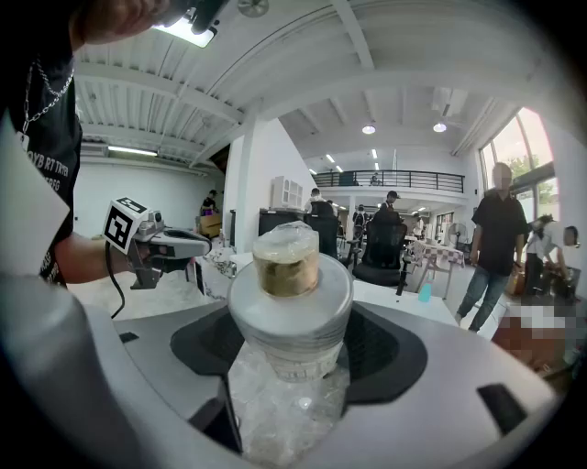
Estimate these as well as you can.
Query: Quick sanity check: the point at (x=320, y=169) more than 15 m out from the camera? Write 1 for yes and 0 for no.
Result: 0
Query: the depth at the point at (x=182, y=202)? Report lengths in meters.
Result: 3.9 m
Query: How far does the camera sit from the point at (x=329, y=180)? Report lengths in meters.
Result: 7.2 m
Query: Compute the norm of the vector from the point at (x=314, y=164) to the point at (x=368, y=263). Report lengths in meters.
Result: 8.3 m
